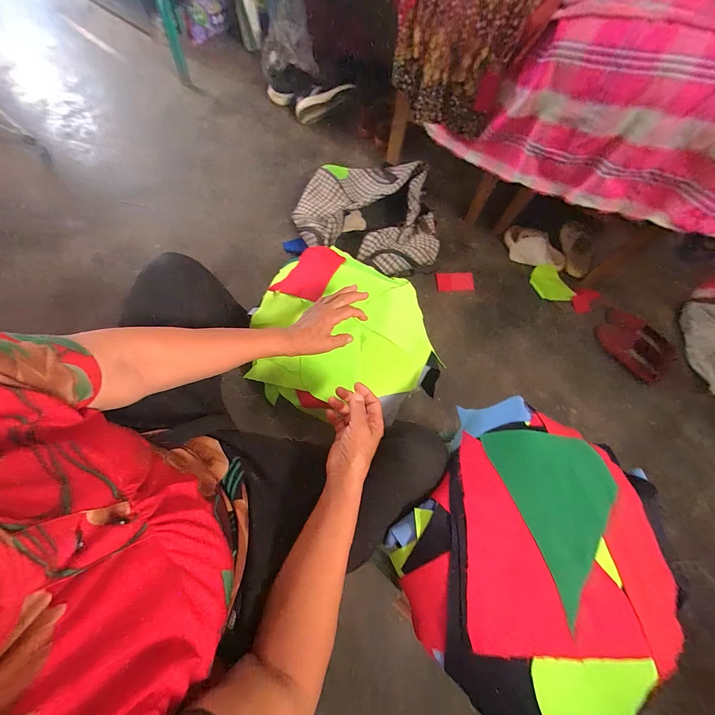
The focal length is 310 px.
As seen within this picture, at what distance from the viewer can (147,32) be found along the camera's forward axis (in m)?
1.173

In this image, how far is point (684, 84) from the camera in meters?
0.536

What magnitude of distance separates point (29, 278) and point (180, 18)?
3.298ft

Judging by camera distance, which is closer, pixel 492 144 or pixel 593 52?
pixel 593 52

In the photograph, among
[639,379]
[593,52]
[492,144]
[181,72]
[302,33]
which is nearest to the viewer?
[593,52]

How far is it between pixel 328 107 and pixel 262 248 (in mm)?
552

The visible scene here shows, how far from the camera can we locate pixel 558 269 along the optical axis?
3.465 feet

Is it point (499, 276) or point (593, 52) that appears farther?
point (499, 276)

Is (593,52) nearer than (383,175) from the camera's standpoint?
Yes

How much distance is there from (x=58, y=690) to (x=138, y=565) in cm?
7.3

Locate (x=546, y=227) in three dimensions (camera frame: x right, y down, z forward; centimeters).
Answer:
(63.3, -43.5, 104.5)

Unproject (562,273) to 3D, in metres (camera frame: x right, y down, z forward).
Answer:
(0.697, -0.286, 1.061)

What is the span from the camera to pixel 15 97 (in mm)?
1163

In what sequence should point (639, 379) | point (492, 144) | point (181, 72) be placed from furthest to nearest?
1. point (181, 72)
2. point (639, 379)
3. point (492, 144)

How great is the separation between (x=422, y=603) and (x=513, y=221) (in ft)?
3.596

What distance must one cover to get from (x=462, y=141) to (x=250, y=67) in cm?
82.6

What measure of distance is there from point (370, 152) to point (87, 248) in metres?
0.983

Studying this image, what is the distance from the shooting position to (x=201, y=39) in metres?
1.108

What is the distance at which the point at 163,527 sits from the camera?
0.836ft

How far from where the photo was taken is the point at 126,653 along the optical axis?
18.0cm

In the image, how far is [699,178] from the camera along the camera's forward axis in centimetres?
60.2

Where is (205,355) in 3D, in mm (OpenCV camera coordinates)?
(-197, -3, 401)

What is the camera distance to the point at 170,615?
0.702 feet
